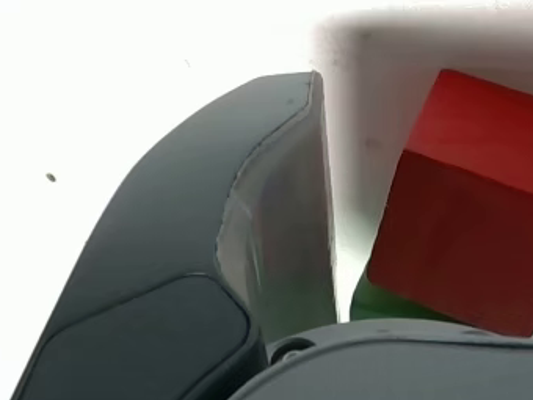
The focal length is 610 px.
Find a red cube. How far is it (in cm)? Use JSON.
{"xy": [494, 201], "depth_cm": 11.8}
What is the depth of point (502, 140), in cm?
12.9
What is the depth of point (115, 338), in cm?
6.9
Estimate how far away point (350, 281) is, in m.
0.21
